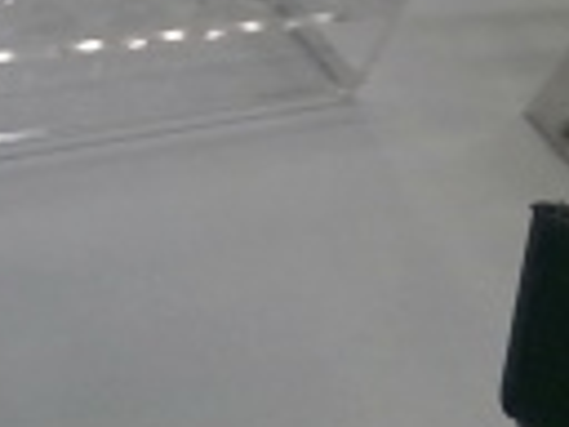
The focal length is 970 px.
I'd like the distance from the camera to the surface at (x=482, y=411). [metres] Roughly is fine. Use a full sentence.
The distance from the camera to the surface at (x=482, y=411) is 0.23 m.
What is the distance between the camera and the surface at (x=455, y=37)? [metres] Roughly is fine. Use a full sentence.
As far as I can tell, the surface at (x=455, y=37) is 0.34 m from the camera.
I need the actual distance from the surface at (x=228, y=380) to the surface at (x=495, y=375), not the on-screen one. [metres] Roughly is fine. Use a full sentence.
The surface at (x=495, y=375) lies at a distance from the surface at (x=228, y=380) of about 0.06 m.
